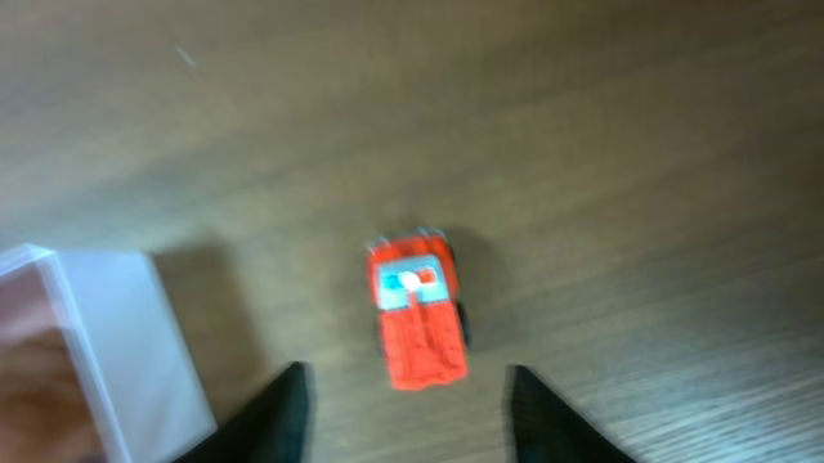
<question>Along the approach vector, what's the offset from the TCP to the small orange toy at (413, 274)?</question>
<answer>roughly 5.5 in</answer>
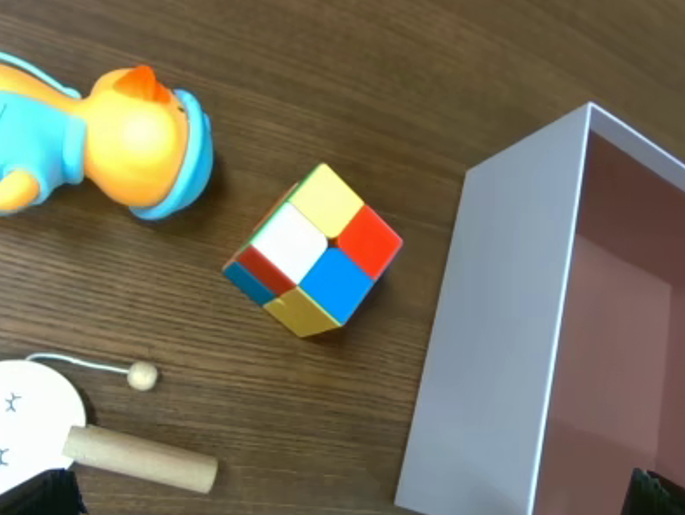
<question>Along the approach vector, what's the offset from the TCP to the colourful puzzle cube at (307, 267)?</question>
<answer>roughly 5.4 in</answer>
